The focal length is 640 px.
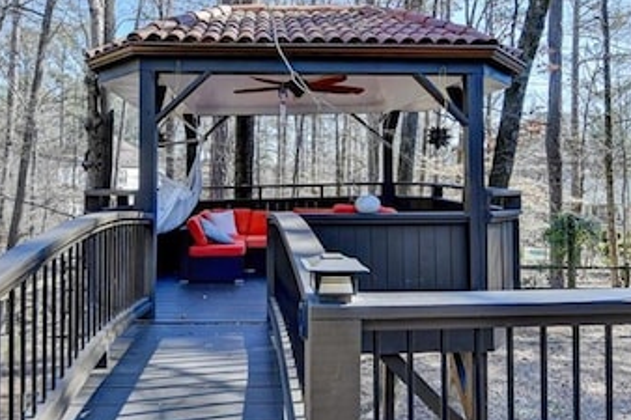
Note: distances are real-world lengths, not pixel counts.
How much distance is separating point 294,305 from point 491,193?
3391 millimetres

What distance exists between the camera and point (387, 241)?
574 cm

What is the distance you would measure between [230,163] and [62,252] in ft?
32.2

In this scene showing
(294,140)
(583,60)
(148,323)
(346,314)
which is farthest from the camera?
(294,140)

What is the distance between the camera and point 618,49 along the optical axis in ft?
60.1

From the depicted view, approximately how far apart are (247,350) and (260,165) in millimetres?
17980

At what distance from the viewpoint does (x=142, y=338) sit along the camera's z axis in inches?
200

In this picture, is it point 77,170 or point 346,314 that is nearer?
point 346,314

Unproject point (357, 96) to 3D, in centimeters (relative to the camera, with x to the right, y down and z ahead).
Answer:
(60, -164, 905)

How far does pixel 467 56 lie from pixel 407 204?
11.6 ft

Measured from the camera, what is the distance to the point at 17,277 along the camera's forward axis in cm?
257

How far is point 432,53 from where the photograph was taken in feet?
19.7

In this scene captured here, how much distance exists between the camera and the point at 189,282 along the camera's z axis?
795 centimetres

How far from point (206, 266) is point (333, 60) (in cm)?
323

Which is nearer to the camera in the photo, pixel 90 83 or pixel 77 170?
pixel 90 83

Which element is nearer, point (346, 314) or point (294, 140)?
point (346, 314)

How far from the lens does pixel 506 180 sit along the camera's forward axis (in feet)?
30.4

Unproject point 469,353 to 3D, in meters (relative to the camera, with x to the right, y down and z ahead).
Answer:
(1.52, 1.41, 6.50)

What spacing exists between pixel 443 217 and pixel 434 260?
398 mm

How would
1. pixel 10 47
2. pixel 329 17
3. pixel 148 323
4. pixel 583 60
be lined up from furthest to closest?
pixel 583 60 → pixel 10 47 → pixel 329 17 → pixel 148 323

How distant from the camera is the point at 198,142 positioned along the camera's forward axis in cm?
814

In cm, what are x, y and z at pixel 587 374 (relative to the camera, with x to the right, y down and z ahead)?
(457, 275, 1116)

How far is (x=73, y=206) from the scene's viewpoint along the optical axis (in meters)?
20.3
